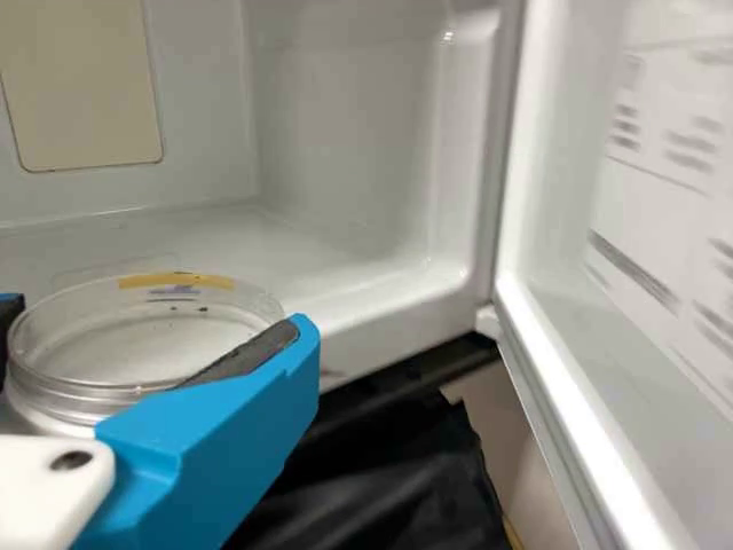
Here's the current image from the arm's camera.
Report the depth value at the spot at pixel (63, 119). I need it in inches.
14.3 in
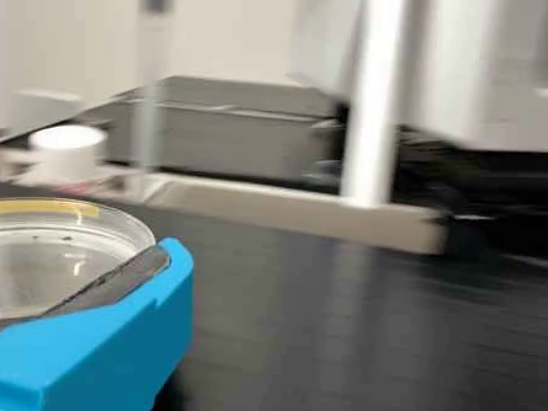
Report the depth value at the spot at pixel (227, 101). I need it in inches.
27.2 in
